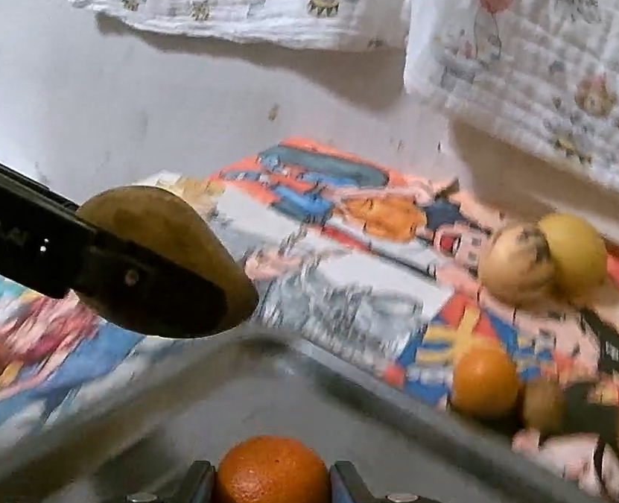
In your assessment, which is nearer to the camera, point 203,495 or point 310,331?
point 203,495

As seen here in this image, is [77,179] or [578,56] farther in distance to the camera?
[77,179]

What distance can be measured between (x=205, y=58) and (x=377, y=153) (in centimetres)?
24.1

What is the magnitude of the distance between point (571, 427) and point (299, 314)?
0.537 ft

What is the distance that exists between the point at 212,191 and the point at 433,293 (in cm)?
18.8

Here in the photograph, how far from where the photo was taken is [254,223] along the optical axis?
0.403m

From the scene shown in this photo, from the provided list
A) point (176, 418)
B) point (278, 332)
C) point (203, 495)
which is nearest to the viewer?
point (203, 495)

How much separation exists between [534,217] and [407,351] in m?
0.224

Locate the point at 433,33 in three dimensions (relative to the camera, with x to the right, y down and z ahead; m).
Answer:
(0.091, -0.161, 0.381)

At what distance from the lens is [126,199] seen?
185 millimetres

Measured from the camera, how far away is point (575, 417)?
0.265 m

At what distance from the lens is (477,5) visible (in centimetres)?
36.2

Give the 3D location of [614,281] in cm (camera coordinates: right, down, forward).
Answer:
(24.5, 1.5, 40.1)

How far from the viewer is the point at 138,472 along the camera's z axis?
0.675ft

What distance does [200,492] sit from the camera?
0.111 metres

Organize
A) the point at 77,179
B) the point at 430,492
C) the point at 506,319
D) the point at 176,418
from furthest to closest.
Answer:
the point at 77,179 → the point at 506,319 → the point at 176,418 → the point at 430,492

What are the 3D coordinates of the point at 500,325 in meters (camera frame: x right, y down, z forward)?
(0.118, 0.042, 0.328)

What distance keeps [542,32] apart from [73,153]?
73.8 centimetres

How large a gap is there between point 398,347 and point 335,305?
0.048 metres

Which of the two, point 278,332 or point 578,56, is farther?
point 578,56

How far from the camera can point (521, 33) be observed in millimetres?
366

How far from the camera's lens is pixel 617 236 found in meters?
0.396

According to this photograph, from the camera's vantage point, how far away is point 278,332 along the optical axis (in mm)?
282
